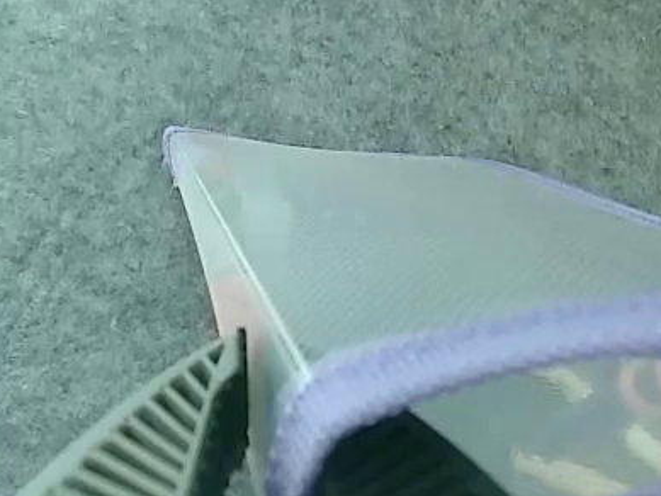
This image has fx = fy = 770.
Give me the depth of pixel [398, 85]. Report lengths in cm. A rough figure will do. Around 33 cm
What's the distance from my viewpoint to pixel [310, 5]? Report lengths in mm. Around 325 mm
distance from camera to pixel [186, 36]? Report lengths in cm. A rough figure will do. Around 30 cm
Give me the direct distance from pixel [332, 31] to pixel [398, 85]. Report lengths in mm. Around 37 mm
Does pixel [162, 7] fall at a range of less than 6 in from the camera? No
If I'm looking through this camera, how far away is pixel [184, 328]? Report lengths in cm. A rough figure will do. Around 28 cm
